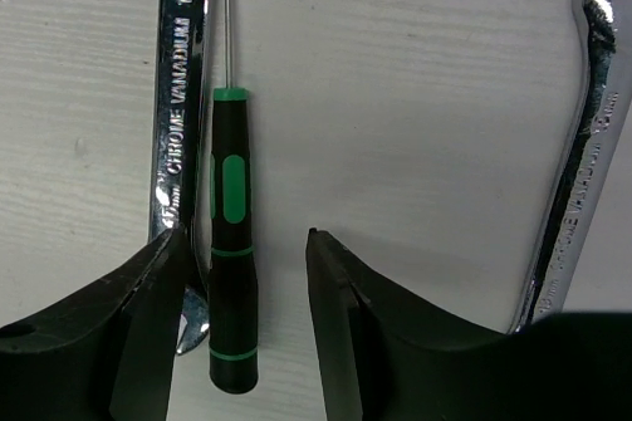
To reach the wrench at <610, 9> in this image, which way should the screwdriver at <233, 277> go vertically?

up

which way should the gripper go, right or left, to line up with the wrench at <610, 9>?

right

Which direction, right or left, gets the screwdriver at <233, 277> over to the wrench at <610, 9>?

right

